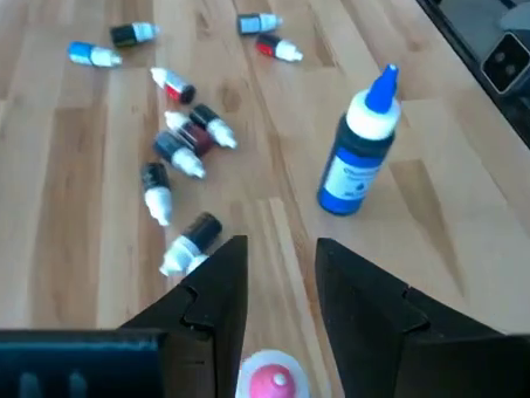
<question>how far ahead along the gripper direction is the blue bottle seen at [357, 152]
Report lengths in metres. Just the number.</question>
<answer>0.124</answer>
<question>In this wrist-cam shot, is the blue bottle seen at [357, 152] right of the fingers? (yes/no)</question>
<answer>yes</answer>
